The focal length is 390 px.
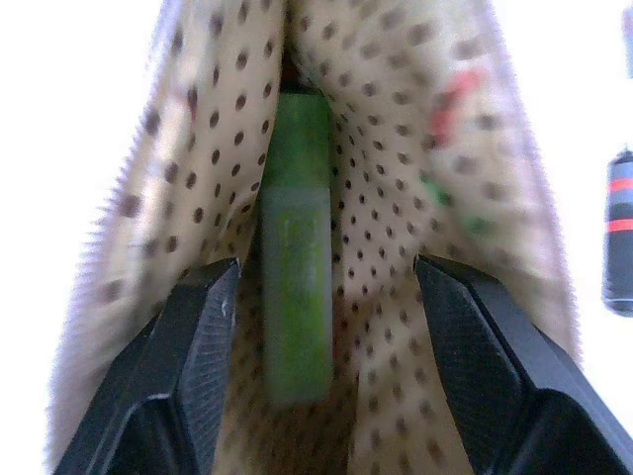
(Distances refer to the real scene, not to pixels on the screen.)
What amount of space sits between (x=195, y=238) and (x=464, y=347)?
6.3 centimetres

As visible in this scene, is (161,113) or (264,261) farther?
(264,261)

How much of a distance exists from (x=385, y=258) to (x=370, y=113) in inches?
1.94

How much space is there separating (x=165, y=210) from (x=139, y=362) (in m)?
0.029

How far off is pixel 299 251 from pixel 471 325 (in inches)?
2.90

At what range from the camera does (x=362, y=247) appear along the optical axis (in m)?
0.146

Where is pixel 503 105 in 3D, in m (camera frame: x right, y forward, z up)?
(0.036, 0.073, 0.025)

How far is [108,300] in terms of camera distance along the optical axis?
6.8 centimetres

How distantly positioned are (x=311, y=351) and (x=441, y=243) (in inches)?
2.39

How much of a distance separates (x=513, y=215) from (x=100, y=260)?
7.7 centimetres

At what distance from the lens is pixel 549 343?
0.213 feet

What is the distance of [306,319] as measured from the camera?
0.137m

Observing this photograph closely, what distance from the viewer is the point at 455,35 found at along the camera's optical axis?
0.073 metres

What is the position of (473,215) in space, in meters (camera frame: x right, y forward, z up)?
(0.036, 0.086, 0.005)

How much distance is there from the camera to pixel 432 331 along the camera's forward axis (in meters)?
0.094

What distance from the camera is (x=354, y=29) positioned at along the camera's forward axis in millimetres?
101

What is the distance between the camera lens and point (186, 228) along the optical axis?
85mm

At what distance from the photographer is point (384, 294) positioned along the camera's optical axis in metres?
0.136

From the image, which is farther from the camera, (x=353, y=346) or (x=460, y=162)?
(x=353, y=346)

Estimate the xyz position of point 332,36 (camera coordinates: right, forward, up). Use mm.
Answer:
(6, 109, 57)

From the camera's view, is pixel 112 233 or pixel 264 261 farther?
pixel 264 261
